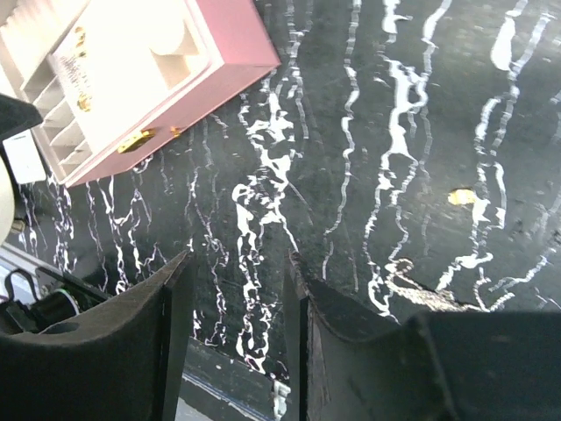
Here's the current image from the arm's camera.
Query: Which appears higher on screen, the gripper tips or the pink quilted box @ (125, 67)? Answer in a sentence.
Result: The pink quilted box @ (125, 67) is higher in the image.
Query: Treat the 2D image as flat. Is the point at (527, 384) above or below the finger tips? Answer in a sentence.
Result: In the 2D image, the point at (527, 384) is below the finger tips.
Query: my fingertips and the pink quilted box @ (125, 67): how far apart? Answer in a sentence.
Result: From the end effector fingertips to the pink quilted box it is 20.6 centimeters.
